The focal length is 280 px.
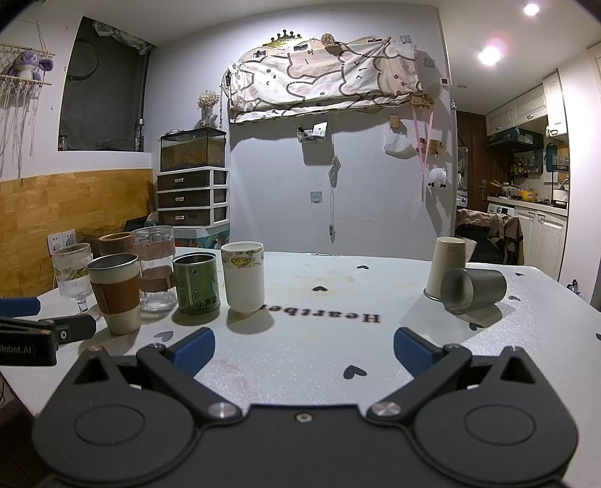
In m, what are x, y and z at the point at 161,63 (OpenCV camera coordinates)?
(-0.936, -1.267, 1.280)

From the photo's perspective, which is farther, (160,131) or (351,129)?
(160,131)

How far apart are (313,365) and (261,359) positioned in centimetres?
5.9

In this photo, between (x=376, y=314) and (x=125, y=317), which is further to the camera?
(x=376, y=314)

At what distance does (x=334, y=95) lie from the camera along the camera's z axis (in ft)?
3.664

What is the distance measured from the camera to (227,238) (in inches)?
56.57

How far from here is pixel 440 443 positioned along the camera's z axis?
0.043m

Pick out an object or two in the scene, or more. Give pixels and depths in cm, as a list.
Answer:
- beige cup (444, 265): 43.4 cm
- grey cup (474, 290): 35.2 cm
- table (319, 308): 43.4 cm

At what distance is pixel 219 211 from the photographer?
1.326 meters

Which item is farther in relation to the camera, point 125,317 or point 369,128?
point 369,128

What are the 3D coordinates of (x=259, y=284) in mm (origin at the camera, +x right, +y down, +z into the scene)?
(-69, 35, 407)

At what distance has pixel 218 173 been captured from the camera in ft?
4.177

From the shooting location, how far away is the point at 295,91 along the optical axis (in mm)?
1155

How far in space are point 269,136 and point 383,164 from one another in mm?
572

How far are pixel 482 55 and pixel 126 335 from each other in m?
2.375

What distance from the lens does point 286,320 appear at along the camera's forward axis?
1.305ft

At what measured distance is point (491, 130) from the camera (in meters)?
2.528

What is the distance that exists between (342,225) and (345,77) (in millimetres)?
719
